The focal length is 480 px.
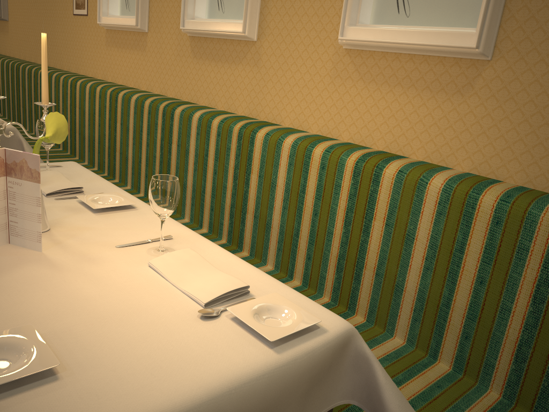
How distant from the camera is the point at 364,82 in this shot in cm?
207

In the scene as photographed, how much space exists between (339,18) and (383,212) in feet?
3.01

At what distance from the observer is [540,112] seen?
1.58 m

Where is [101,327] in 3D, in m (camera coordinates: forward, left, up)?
(1.00, 0.37, -0.26)

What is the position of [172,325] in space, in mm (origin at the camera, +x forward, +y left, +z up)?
(1042, 223, -263)

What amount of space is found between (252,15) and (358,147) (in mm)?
983

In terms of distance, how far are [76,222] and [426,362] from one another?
133cm

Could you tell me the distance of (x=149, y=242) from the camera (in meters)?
1.47

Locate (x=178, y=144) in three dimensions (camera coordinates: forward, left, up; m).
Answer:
(2.88, 0.58, 0.37)

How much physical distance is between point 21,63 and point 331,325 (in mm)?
5097

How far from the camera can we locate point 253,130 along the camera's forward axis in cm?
239

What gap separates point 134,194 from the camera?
3.29 meters

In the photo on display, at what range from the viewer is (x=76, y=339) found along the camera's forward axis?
95 cm

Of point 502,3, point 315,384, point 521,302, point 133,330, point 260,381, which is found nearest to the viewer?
point 260,381

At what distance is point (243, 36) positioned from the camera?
2528 millimetres

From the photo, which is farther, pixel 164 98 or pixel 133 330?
pixel 164 98

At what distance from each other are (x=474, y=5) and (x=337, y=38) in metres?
0.60

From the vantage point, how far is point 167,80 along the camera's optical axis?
127 inches

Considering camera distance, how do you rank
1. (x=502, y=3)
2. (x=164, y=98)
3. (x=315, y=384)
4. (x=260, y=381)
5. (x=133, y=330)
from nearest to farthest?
(x=260, y=381) → (x=133, y=330) → (x=315, y=384) → (x=502, y=3) → (x=164, y=98)

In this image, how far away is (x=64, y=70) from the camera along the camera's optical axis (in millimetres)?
4506

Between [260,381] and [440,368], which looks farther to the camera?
[440,368]

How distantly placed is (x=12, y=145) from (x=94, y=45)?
140cm
